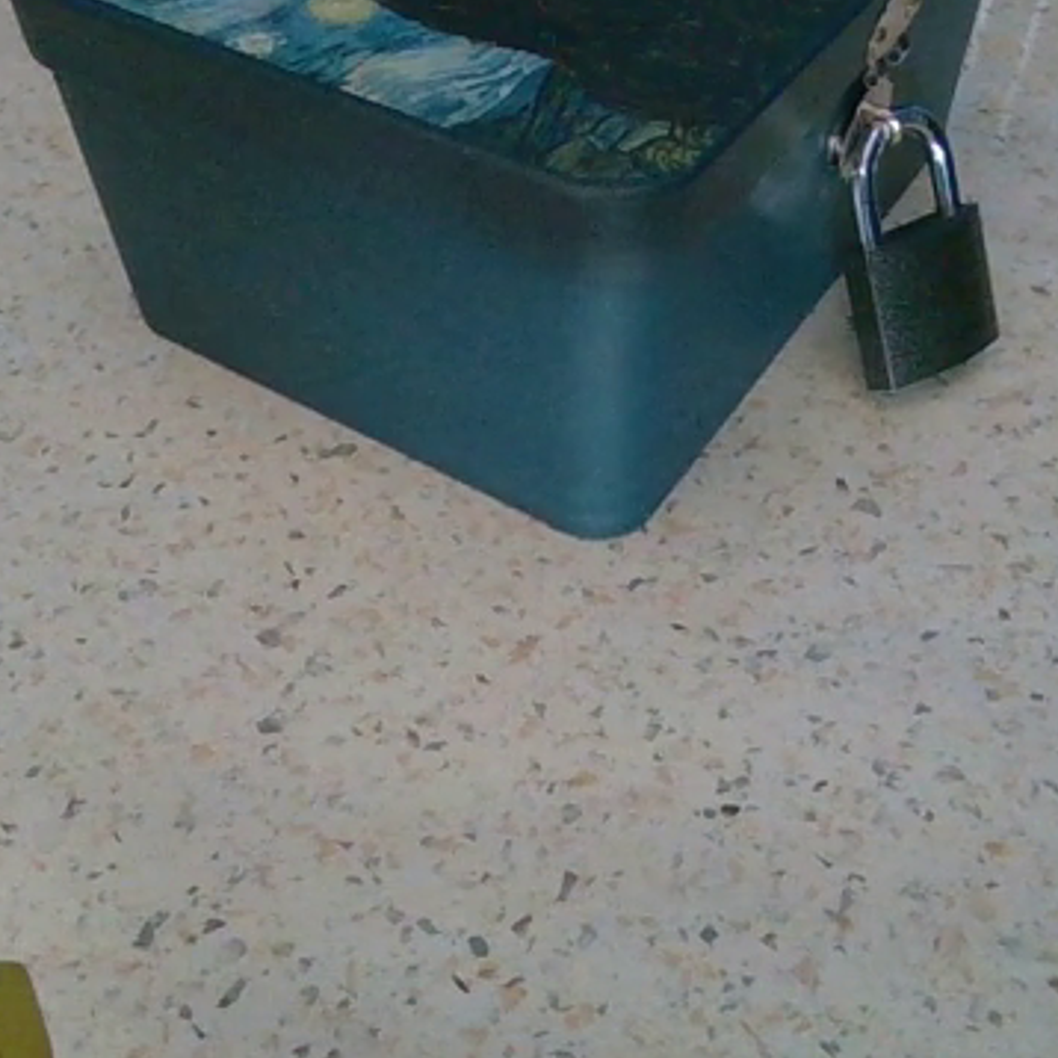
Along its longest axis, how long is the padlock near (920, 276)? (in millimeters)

That's around 49mm.

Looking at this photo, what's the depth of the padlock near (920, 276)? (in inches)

8.7in from the camera.

